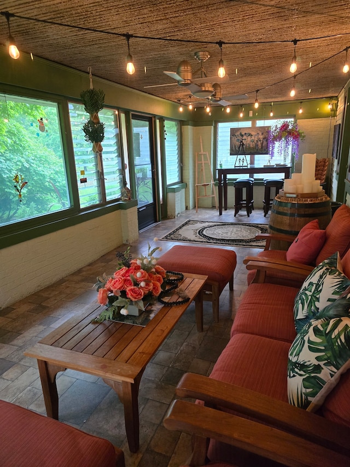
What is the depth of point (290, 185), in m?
3.189
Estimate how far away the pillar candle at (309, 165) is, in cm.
323.2
